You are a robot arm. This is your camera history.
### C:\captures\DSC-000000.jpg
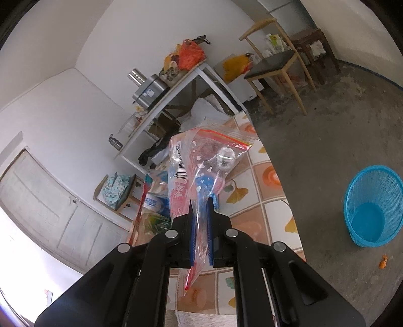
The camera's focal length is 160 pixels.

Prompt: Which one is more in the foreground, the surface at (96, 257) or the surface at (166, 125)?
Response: the surface at (96, 257)

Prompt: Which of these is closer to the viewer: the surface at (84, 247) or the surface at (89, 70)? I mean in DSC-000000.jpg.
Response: the surface at (84, 247)

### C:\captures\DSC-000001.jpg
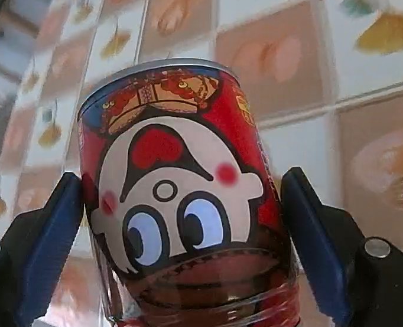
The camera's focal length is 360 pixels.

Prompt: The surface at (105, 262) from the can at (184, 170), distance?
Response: 0.1 feet

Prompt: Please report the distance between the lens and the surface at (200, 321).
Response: 0.3 feet

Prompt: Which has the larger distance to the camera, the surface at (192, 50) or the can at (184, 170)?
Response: the surface at (192, 50)

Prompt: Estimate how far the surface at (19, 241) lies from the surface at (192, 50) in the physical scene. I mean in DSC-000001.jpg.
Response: 0.9 feet

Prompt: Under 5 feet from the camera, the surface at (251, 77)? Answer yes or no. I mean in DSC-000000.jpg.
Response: yes

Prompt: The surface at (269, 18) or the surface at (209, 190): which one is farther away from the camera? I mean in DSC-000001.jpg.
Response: the surface at (269, 18)

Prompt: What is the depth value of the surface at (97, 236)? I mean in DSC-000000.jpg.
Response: 4.9 feet

